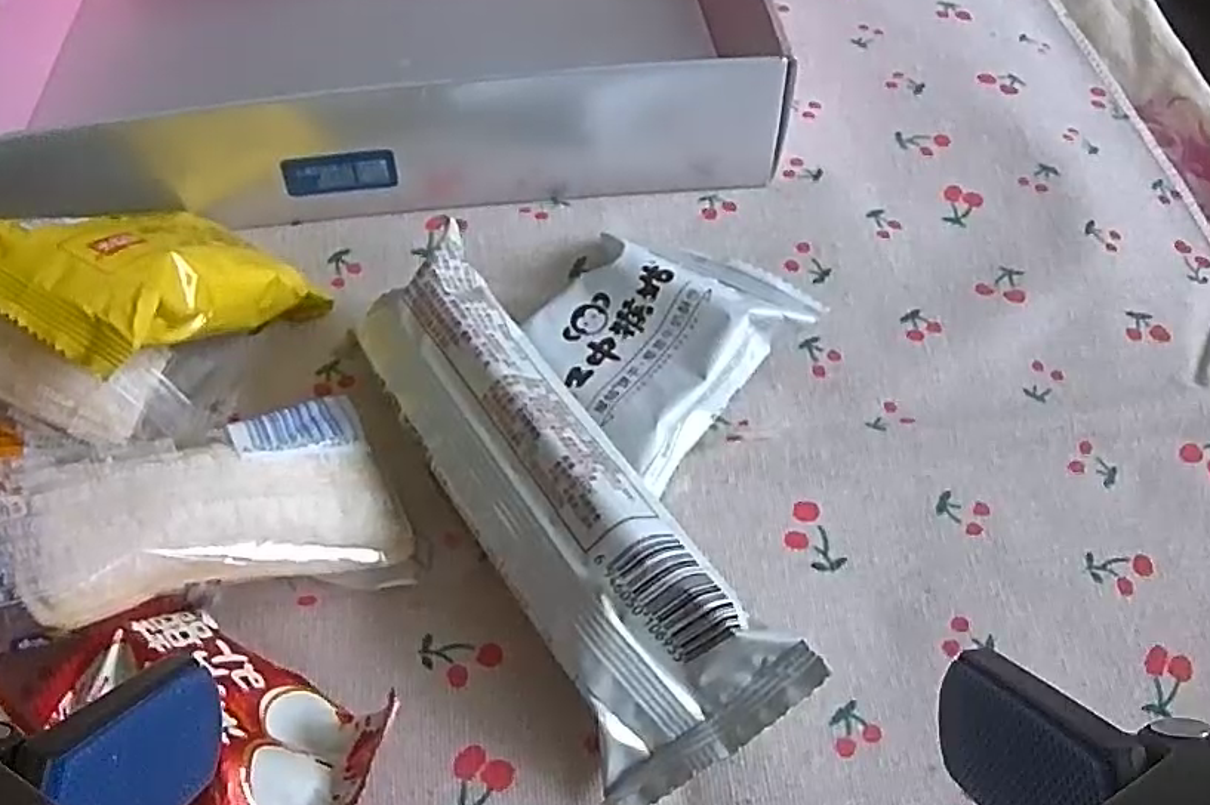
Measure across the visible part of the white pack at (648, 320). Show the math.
Actual size ≈ 5.1 cm
Edges: (582, 261), (733, 396)
Size in the image = sqrt((733 - 582)^2 + (396 - 261)^2) = 203 px
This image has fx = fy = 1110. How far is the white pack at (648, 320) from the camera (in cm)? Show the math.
Depth = focal length * actual size / size in the image = 1110 * 5.1 / 203 = 27.9 cm
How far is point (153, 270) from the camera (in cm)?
23.4
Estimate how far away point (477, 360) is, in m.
0.236
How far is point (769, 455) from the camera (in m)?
0.258
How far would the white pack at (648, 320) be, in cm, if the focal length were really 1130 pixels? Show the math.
Depth = focal length * actual size / size in the image = 1130 * 5.1 / 203 = 28.4 cm
